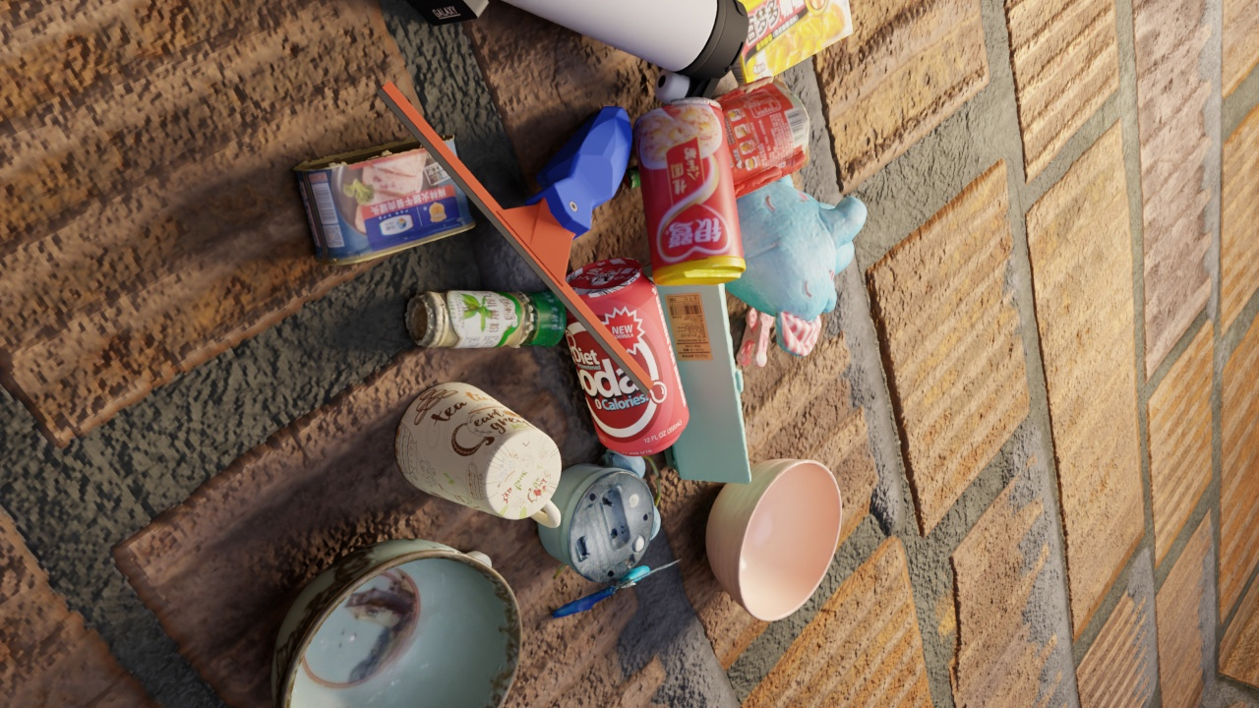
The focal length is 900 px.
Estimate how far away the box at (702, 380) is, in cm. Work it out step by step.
Edges: (695, 285), (713, 482)
Physical size across the line of sight ≈ 16.3 cm
Apparent size = √((713 − 695)² + (482 − 285)²) = 198 px
Distance = focal length × physical size ÷ apparent size = 900 × 16.3 ÷ 198 = 74.1 cm
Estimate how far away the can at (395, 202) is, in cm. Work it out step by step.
Edges: (310, 230), (462, 191)
Physical size across the line of sight ≈ 9.6 cm
Apparent size = √((462 − 310)² + (230 − 191)²) = 157 px
Distance = focal length × physical size ÷ apparent size = 900 × 9.6 ÷ 157 = 55.0 cm
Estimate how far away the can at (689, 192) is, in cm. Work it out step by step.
Edges: (677, 99), (702, 284)
Physical size across the line of sight ≈ 13.5 cm
Apparent size = √((702 − 677)² + (284 − 99)²) = 187 px
Distance = focal length × physical size ÷ apparent size = 900 × 13.5 ÷ 187 = 65.0 cm
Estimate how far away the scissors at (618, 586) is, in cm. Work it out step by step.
Edges: (566, 616), (677, 559)
Physical size across the line of sight ≈ 9.9 cm
Apparent size = √((677 − 566)² + (616 − 559)²) = 125 px
Distance = focal length × physical size ÷ apparent size = 900 × 9.9 ÷ 125 = 71.3 cm
